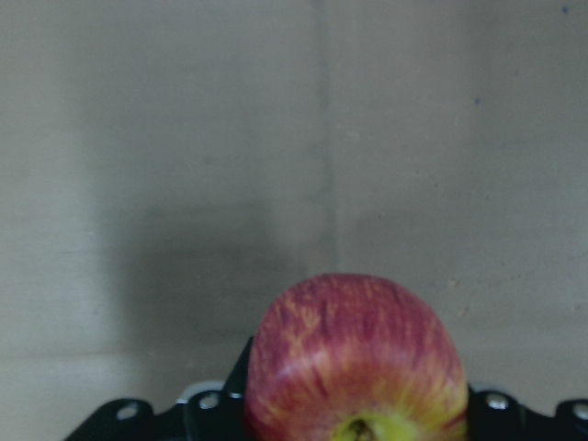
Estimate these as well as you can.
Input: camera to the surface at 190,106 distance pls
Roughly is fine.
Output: About 17 cm.
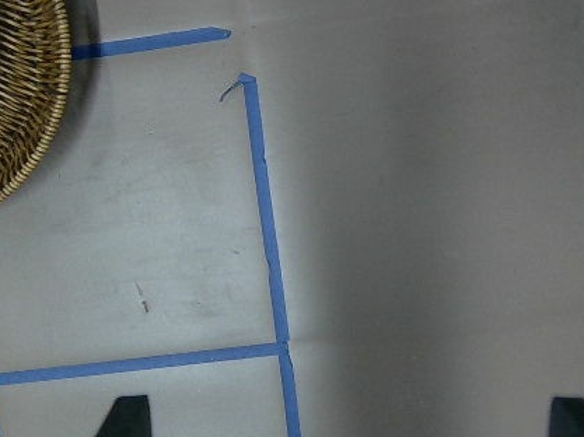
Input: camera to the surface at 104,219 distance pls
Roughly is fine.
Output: About 48 cm.
